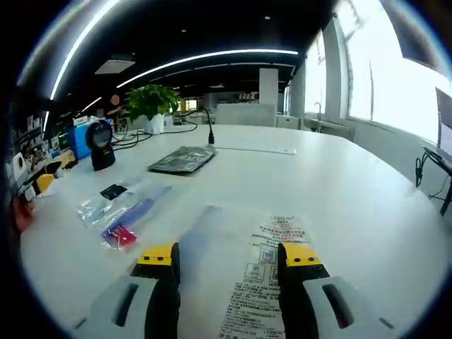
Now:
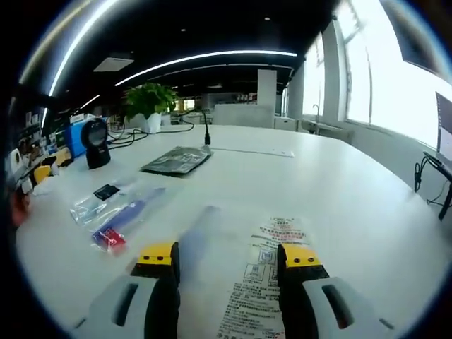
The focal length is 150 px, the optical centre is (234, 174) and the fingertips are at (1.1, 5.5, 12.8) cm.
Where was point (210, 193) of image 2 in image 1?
[213, 192]
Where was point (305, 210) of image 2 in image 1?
[306, 208]
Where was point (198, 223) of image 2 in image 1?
[199, 223]
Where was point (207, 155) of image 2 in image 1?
[211, 154]
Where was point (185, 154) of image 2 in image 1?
[190, 153]
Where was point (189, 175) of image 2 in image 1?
[195, 173]
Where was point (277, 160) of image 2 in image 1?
[279, 158]
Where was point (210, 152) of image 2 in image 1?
[214, 151]
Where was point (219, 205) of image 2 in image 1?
[220, 205]
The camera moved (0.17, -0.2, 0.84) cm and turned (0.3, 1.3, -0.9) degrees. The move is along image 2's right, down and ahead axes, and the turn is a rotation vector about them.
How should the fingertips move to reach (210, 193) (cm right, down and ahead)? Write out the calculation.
In image 1: (213, 192)
Lens distortion: small
With the camera's turn undone = (213, 192) rotated by (-0.3, -1.3, 0.9) degrees = (209, 193)
Parallax in x = 209 - 210 = -1 px, too small to triangulate
Depth by eye ~ 20.8 cm
Right of the camera = (x - centre x) * depth / focal length = (210 - 234) * 20.8 / 150 = -3.3 cm
Down from the camera = (y - centre y) * depth / focal length = (193 - 174) * 20.8 / 150 = 2.6 cm
Offset = (right, down, depth) - fingertips = (-3.3, 2.6, 20.8) - (1.1, 5.5, 12.8) = (-4.4, -2.9, 8.0) cm
Between the fingers? no
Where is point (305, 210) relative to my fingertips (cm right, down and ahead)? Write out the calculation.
In image 1: (306, 208)
Lens distortion: small
With the camera's turn undone = (306, 208) rotated by (-0.3, -1.3, 0.9) degrees = (301, 210)
Parallax in x = 301 - 305 = -4 px, too small to triangulate
Depth by eye ~ 17.4 cm
Right of the camera ~ 9.1 cm
Down from the camera ~ 4.6 cm
Offset = (right, down, depth) - fingertips = (9.1, 4.6, 17.4) - (1.1, 5.5, 12.8) = (8.0, -0.9, 4.6) cm
Between the fingers? no
